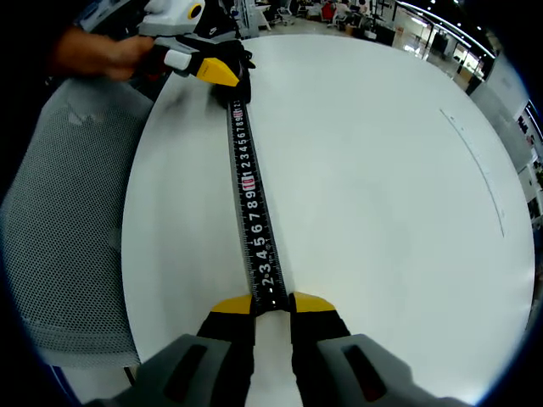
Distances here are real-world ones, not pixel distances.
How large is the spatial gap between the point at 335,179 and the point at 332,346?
0.449 feet

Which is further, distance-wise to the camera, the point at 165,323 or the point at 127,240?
the point at 127,240

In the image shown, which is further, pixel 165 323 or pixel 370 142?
pixel 370 142

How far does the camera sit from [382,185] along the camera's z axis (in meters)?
0.151

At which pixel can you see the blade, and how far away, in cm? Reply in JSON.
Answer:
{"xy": [252, 204], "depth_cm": 13.7}

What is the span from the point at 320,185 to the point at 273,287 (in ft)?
0.315

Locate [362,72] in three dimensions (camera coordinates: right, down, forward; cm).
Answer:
(17.4, -26.8, 23.8)

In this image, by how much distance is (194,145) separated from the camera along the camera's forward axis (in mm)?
188

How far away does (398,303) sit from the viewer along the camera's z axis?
0.362ft

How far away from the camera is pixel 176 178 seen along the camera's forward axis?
0.172 m

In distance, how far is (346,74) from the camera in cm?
23.3

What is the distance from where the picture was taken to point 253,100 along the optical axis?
21.0 centimetres

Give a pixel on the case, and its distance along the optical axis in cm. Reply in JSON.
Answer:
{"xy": [244, 91], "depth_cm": 18.8}

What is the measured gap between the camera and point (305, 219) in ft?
0.477

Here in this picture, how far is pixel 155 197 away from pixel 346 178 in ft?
0.651

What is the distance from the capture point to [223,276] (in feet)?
0.437

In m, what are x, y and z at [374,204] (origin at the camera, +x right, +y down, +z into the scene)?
(0.092, -0.005, 0.145)

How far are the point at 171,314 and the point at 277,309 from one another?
0.328 feet
